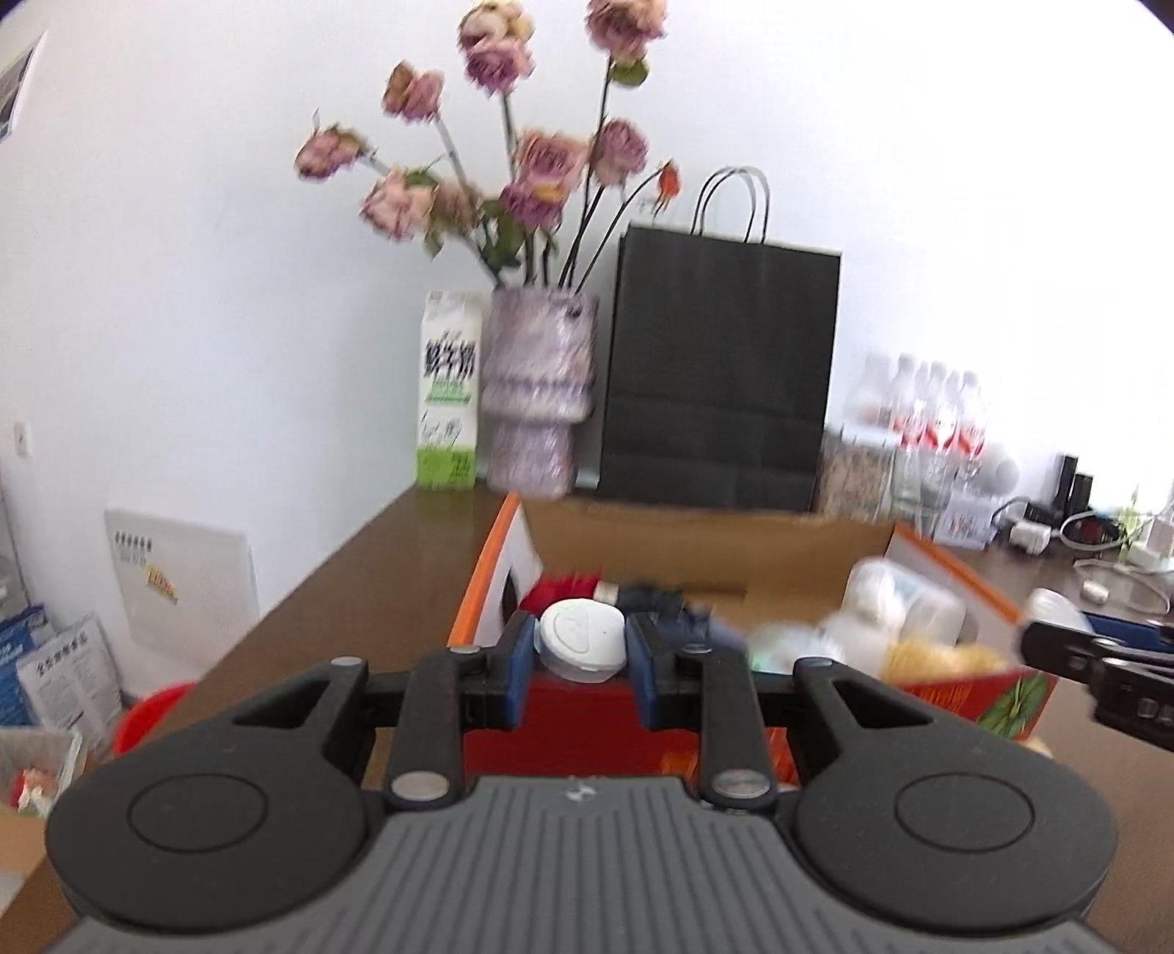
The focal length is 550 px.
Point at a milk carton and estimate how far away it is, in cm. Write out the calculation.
Location: (450, 390)
Endpoints: (419, 388), (478, 392)
Size in pixels = √((478 - 419)² + (392 - 388)²) = 59 px
True size ≈ 7.1 cm
Distance = focal length · true size / size in pixels = 550 · 7.1 / 59 = 66.2 cm
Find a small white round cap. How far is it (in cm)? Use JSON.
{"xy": [582, 646], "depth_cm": 13.9}
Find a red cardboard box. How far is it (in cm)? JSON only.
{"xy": [588, 723], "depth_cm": 19.7}
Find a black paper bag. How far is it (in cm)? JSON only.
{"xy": [716, 375], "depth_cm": 58.8}
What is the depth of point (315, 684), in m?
0.084
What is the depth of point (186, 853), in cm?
3.7
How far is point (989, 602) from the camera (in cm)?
28.3
